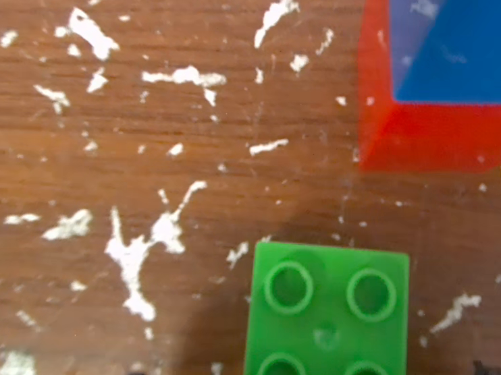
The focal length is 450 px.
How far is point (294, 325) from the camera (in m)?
0.089
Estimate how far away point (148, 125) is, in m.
0.120
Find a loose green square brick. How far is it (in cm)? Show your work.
Position in the image: (323, 338)
Endpoints: (247, 330), (407, 345)
Size in the image = √((407 - 247)² + (345 - 330)²) = 161 px
Physical size ≈ 3.1 cm
Distance from the camera = focal length × physical size / size in the image = 450 × 3.1 / 161 = 8.7 cm
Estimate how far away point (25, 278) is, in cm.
11.4
